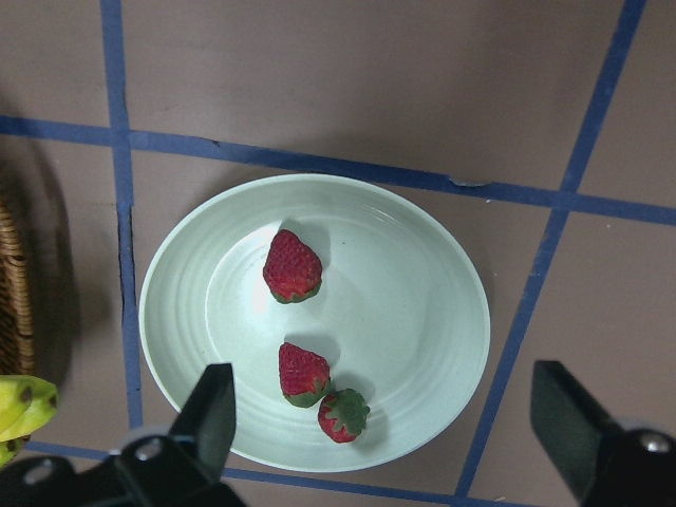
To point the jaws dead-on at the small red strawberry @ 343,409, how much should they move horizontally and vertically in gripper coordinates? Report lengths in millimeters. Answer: 16 to the left, 84 down
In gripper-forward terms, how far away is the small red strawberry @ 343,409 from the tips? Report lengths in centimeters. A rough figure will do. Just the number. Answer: 12
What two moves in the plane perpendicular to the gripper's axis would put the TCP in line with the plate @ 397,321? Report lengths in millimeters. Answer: 16 to the right, 30 down
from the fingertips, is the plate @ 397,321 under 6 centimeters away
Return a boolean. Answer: false
